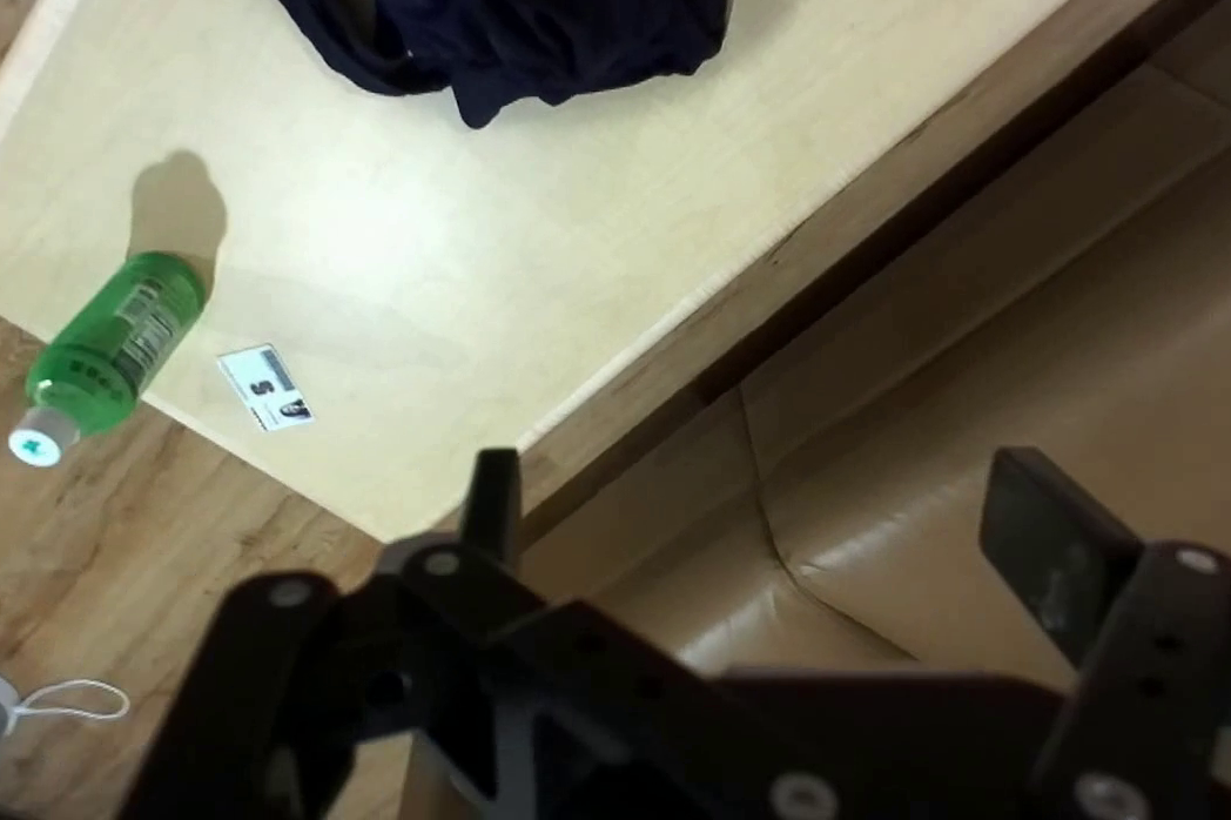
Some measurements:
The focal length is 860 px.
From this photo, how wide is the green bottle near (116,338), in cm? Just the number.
6.9
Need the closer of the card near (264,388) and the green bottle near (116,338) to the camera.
green bottle
